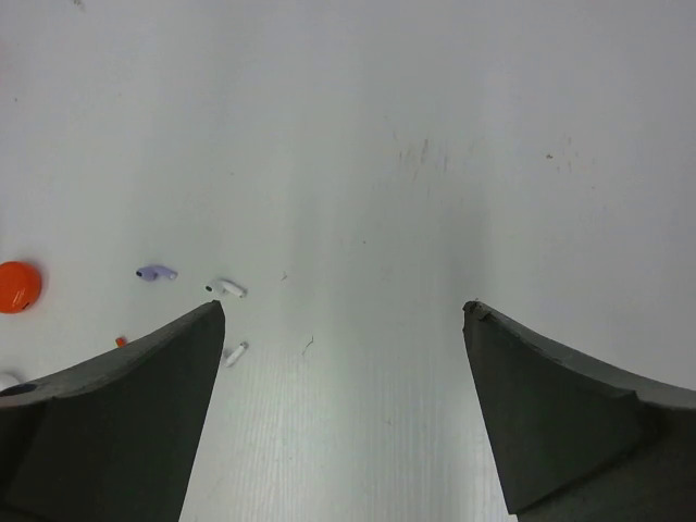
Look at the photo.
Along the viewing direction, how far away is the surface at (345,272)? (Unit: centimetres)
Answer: 33.7cm
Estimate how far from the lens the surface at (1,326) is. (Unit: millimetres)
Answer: 398mm
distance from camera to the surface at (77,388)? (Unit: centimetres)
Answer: 7.4cm
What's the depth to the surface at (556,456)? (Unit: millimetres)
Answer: 85mm
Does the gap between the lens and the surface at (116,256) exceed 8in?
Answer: Yes
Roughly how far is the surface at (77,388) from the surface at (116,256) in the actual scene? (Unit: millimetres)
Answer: 352mm
